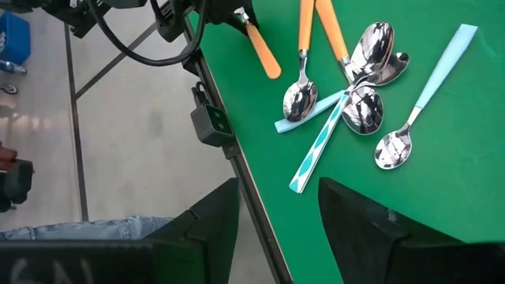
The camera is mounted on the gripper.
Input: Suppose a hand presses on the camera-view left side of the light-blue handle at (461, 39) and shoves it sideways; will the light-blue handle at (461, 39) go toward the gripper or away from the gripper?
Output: away from the gripper
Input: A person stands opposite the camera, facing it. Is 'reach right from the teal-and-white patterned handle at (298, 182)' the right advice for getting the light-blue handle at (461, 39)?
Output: no
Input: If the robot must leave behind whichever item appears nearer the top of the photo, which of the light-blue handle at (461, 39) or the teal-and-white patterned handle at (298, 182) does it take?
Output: the teal-and-white patterned handle
